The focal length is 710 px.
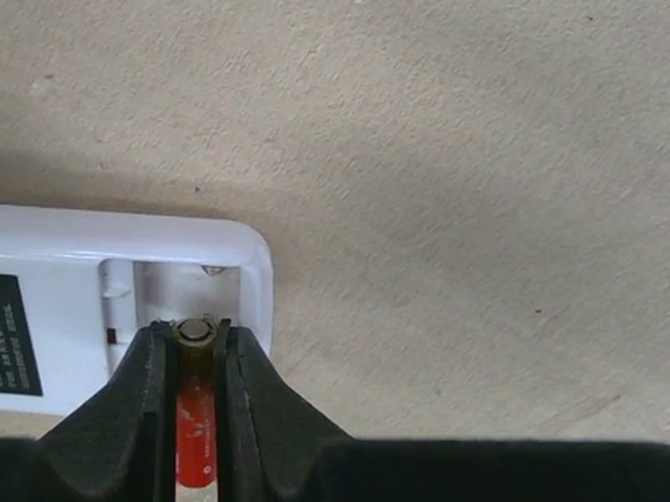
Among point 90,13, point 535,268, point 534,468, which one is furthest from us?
point 535,268

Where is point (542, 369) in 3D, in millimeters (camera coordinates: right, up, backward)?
(48, -28, -180)

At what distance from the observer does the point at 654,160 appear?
157 millimetres

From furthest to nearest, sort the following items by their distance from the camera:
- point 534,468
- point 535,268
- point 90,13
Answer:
point 535,268 → point 90,13 → point 534,468

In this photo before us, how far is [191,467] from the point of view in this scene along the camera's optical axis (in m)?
0.14

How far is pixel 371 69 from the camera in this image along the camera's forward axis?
0.472 feet

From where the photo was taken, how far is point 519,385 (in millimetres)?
182

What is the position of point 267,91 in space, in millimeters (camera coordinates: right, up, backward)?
(-14, 33, -145)

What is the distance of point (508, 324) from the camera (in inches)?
6.84

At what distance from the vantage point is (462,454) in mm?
36

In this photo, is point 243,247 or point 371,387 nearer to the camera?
point 243,247

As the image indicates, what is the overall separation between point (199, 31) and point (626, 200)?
0.316 ft

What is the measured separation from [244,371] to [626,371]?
4.24 inches

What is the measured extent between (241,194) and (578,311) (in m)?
0.08

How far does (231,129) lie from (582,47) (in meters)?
0.07

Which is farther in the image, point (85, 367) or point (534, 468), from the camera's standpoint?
point (85, 367)

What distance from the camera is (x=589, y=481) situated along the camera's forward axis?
0.118 feet

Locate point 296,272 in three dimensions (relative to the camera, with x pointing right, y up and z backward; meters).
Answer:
(-0.010, -0.005, -0.165)

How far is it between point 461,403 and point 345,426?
0.095ft

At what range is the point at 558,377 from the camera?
0.18m

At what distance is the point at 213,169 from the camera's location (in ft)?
0.50
